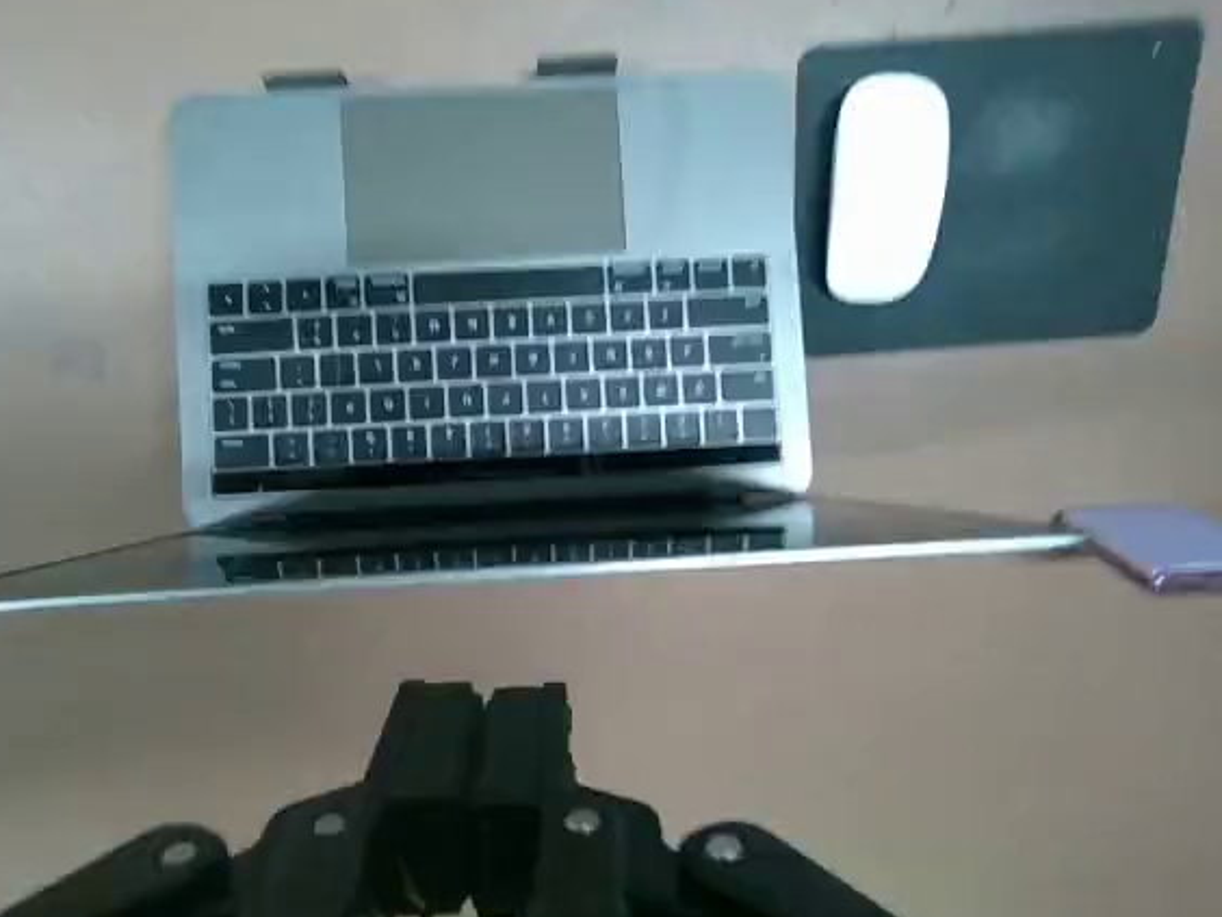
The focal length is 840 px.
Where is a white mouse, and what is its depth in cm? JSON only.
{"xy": [887, 185], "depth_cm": 42.4}
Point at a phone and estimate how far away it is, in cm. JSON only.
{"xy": [1158, 547], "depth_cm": 45.3}
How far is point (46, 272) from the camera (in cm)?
45.4
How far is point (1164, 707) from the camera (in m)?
0.558
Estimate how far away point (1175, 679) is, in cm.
55.1
